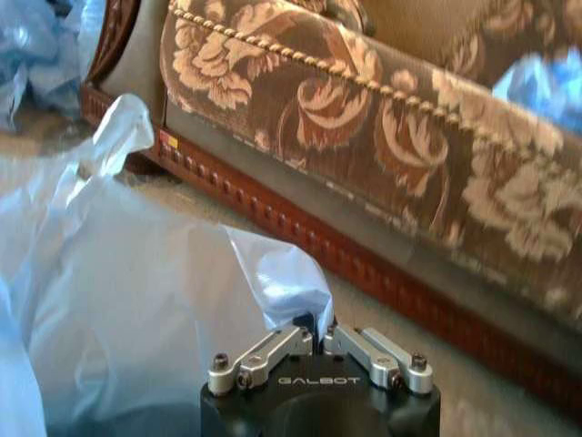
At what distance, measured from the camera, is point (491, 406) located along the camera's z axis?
2.319ft

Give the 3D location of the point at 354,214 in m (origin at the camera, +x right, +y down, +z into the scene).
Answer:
(0.138, -0.016, 0.679)

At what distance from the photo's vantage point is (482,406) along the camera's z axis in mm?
699

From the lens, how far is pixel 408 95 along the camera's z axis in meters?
0.522

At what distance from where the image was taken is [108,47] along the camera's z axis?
73.8 centimetres

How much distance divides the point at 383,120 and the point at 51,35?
98.8cm

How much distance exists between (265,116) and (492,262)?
0.469 metres

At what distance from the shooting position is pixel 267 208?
744 millimetres

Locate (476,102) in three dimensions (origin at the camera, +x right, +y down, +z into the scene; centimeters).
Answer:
(32.6, -16.3, 52.5)

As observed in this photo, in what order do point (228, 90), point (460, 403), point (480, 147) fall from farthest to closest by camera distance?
point (460, 403), point (228, 90), point (480, 147)

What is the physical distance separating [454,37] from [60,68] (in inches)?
50.17

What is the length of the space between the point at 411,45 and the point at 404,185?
0.864 m

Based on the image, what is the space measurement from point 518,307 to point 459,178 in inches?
11.41

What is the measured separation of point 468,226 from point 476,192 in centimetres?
4.7

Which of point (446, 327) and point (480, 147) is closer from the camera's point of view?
point (480, 147)

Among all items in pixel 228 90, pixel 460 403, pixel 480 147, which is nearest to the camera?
pixel 480 147

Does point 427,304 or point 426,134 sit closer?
point 426,134

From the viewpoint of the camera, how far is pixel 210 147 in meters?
0.757

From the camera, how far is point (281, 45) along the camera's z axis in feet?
1.842

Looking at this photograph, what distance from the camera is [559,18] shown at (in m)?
0.901

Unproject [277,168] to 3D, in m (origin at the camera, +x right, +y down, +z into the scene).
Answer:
(-0.039, -0.098, 0.704)

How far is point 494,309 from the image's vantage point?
64.8 centimetres

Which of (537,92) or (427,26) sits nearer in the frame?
(537,92)
